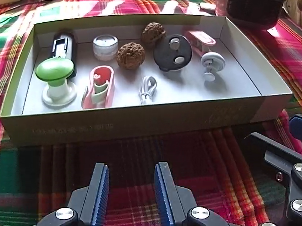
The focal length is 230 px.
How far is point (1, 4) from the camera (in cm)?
38.1
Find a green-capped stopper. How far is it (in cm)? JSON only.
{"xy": [55, 73], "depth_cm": 17.7}
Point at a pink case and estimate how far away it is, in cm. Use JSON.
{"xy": [99, 85], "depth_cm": 19.3}
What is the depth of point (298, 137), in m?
0.14
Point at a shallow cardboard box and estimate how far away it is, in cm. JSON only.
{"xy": [131, 120], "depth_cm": 16.1}
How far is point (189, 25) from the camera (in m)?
0.27
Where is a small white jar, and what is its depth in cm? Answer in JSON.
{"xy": [105, 47], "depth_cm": 23.0}
